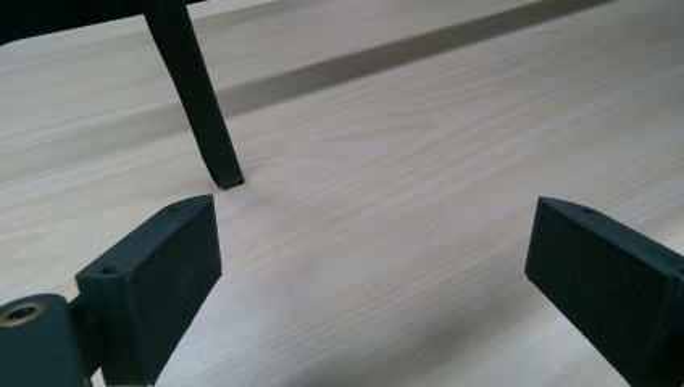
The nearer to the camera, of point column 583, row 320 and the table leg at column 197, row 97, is point column 583, row 320.
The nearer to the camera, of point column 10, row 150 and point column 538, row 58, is point column 10, row 150.
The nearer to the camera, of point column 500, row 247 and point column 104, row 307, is point column 104, row 307.
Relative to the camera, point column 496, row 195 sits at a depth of 18.1 cm.
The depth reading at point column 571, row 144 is 20.5 cm.
